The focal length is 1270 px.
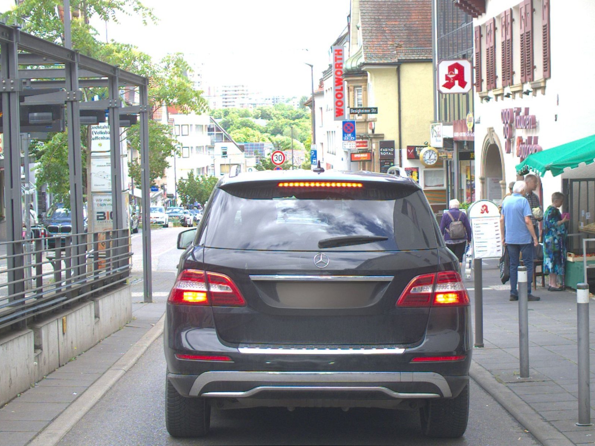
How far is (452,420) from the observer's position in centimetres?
755

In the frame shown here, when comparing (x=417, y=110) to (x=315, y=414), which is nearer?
(x=315, y=414)

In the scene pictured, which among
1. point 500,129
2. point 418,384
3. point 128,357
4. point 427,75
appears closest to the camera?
point 418,384

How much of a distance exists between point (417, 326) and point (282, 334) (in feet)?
2.57

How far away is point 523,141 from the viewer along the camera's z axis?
2558cm

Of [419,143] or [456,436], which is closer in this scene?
[456,436]

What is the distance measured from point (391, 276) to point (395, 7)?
52.0 m

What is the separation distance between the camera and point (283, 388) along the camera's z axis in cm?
729

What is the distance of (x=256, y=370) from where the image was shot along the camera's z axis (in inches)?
286

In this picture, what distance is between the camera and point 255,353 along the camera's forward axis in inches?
291

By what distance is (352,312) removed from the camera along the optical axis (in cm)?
745

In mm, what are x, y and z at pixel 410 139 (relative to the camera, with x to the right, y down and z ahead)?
(5059, -3701, 56964)

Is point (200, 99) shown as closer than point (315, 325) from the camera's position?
No

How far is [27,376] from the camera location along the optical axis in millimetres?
9784

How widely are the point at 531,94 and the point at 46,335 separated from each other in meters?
15.8

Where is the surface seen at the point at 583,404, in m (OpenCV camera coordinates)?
(2.12, 1.34, 9.47)

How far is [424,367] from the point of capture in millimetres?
7339

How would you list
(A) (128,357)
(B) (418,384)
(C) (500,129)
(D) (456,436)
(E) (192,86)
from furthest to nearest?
(C) (500,129) > (E) (192,86) > (A) (128,357) > (D) (456,436) > (B) (418,384)

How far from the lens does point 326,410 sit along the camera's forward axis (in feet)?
25.0

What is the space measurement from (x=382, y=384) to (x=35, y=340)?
3816mm

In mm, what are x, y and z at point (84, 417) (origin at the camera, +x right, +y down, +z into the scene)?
(-1523, 1382, 9119)

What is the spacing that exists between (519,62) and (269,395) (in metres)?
19.5

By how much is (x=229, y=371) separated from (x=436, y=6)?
2065 inches
